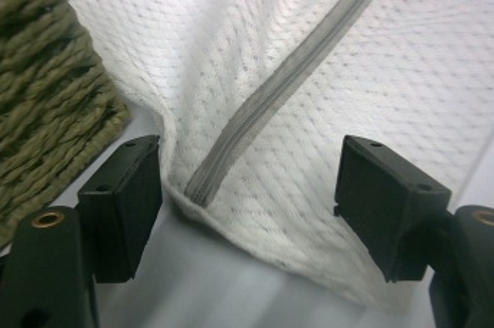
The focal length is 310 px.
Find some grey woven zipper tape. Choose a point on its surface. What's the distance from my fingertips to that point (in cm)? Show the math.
Where the fingertips would meet: pixel (244, 159), depth ≈ 10.8 cm
Grey woven zipper tape: pixel (271, 87), depth ≈ 12.6 cm
Ahead = object depth − fingertip depth = 12.6 − 10.8 = 1.8 cm
Right of the fingertips ≈ 1.2 cm
Down from the fingertips ≈ -3.0 cm
Straight-line distance = √(ahead² + right² + down²) = √(1.8² + 1.2² + (-3.0)²) = 3.7 cm
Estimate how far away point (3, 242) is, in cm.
10.1
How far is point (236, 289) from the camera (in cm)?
10.1
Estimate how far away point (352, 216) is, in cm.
8.8
